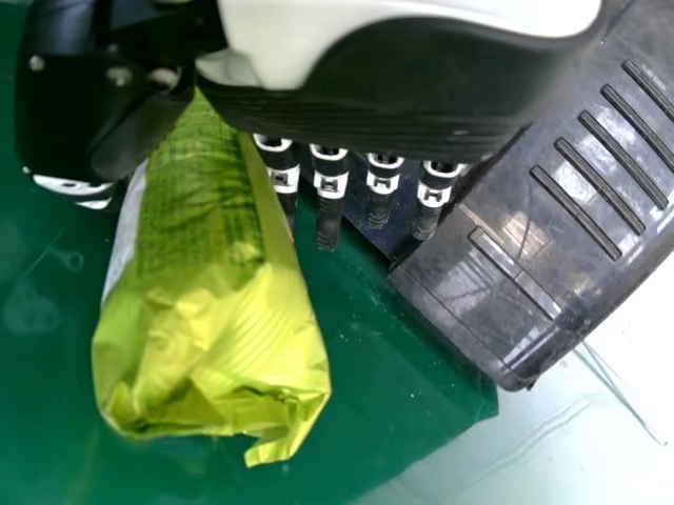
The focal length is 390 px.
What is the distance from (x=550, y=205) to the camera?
18.8cm

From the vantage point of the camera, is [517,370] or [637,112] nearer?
[637,112]

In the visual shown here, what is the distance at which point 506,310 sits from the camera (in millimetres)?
208

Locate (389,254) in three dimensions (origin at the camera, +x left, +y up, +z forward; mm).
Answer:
(-15, -5, 249)

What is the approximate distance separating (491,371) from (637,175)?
0.137m

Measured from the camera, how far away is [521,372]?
0.215m

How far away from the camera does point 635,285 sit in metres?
0.186

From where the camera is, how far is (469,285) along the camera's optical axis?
0.686ft

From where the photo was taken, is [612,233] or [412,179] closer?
[612,233]

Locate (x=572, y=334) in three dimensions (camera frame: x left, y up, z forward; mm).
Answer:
(-116, -49, 202)

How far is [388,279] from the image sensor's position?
0.718ft

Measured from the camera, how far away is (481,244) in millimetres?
202

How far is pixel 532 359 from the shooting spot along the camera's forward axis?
0.211m

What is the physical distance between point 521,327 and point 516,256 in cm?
4.2

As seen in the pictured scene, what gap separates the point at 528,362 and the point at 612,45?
0.585 ft

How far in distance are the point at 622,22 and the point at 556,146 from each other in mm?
77

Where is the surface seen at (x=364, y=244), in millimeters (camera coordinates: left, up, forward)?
(1, 1, 253)

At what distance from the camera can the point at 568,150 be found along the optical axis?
0.586 ft

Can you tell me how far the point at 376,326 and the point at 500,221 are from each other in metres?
0.085
